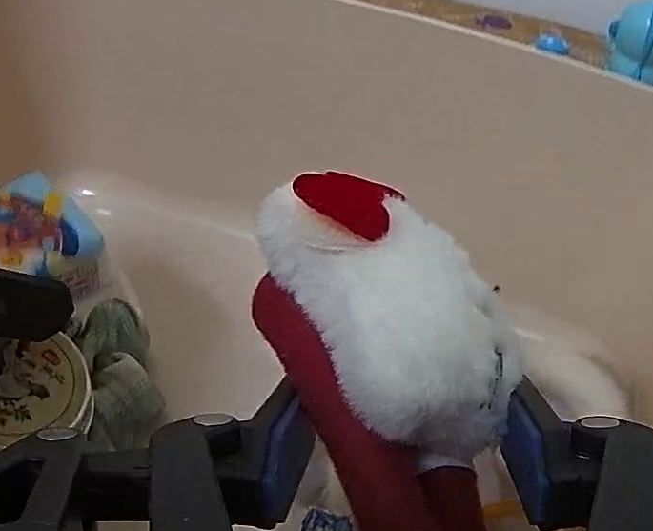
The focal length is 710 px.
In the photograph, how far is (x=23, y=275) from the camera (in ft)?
0.578

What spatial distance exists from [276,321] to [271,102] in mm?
151

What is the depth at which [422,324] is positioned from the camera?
0.371 feet

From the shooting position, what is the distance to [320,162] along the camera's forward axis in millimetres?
271

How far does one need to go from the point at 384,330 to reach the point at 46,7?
0.231 metres

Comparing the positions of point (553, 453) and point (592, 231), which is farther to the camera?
point (592, 231)

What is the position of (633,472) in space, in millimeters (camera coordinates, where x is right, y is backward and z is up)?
(37, -79, -26)

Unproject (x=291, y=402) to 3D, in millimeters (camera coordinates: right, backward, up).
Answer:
(-6, -119, -23)

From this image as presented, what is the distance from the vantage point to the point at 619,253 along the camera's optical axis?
0.232 meters

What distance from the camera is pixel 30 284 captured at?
176mm

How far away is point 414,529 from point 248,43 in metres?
0.196

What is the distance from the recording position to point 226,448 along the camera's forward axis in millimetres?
99

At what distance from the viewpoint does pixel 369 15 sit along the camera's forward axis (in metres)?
0.229

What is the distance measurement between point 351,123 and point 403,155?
23 millimetres

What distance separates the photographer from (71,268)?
0.636ft

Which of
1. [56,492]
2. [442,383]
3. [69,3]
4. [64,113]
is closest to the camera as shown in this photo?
[56,492]

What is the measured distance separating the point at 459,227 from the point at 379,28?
0.080 m

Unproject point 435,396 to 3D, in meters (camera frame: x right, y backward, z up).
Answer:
(0.016, -0.108, -0.020)

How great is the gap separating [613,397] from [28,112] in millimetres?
261

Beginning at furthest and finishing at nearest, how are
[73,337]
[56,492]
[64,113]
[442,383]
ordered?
[64,113], [73,337], [442,383], [56,492]

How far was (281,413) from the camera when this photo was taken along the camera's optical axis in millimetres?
114

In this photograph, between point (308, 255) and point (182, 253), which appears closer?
point (308, 255)

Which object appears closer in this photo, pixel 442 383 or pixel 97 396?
pixel 442 383
